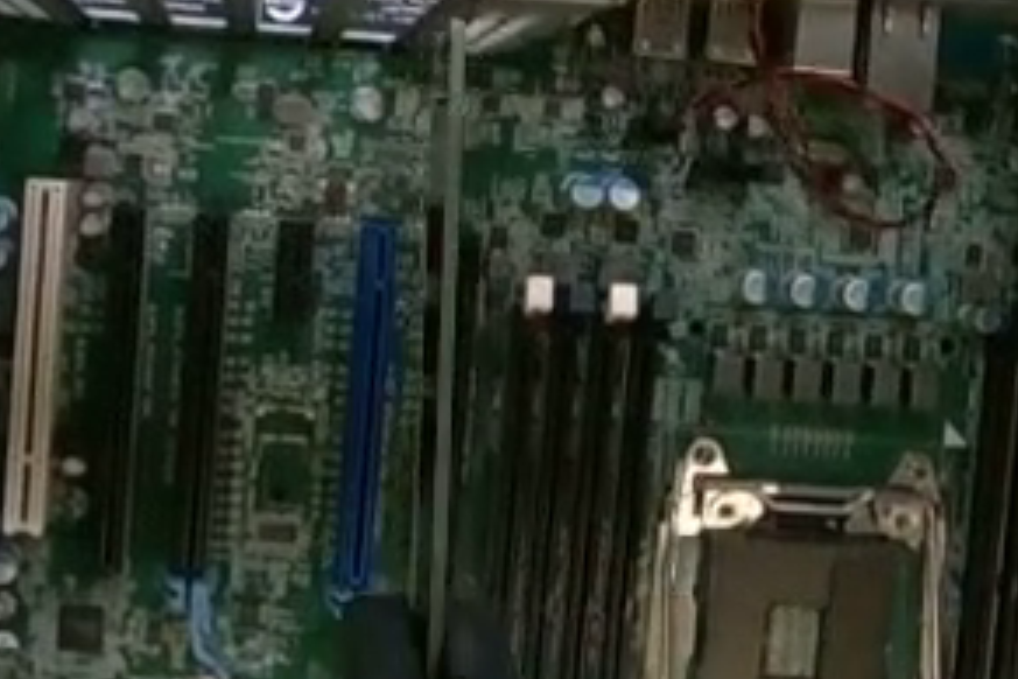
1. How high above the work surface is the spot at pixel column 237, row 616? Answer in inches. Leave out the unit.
0.0
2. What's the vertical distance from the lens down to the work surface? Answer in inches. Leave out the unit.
13.8
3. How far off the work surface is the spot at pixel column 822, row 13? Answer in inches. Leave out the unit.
1.6
